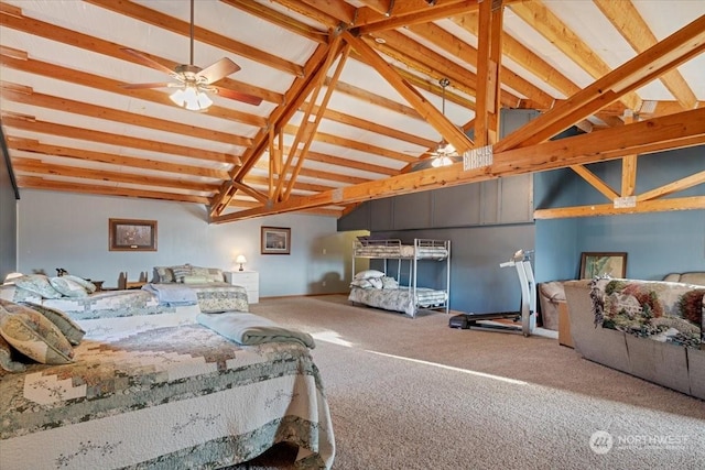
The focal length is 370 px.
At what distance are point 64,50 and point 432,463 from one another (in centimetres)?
545

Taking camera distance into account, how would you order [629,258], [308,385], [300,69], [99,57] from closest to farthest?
[308,385], [99,57], [300,69], [629,258]

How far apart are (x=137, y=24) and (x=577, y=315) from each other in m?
5.84

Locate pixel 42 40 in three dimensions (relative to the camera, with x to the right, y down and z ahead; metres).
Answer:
(-3.35, -2.10, 3.95)

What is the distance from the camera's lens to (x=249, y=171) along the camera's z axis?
7.33 m

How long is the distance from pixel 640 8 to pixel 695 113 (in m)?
1.18

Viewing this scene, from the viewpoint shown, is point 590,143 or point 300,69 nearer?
point 590,143

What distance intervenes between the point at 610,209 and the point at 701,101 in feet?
5.98

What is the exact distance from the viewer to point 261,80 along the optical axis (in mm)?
5336

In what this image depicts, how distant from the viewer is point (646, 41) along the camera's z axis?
10.3ft

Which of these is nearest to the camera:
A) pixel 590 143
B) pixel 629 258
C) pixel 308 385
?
pixel 308 385

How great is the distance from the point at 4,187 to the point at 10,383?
15.9ft

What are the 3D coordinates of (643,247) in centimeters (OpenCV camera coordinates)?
(531, 22, 666)

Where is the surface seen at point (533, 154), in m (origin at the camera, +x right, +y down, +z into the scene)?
(1.50, -0.66, 3.03)

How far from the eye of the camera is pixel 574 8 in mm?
3096

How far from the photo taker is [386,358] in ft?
14.3

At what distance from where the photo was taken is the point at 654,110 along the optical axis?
4980 millimetres

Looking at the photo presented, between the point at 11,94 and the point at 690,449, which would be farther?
the point at 11,94

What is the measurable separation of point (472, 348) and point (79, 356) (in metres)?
4.21

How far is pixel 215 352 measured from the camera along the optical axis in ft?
7.35

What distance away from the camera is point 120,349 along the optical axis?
7.70 ft

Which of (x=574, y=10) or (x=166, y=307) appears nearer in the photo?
(x=574, y=10)

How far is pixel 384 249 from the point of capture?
7.95m
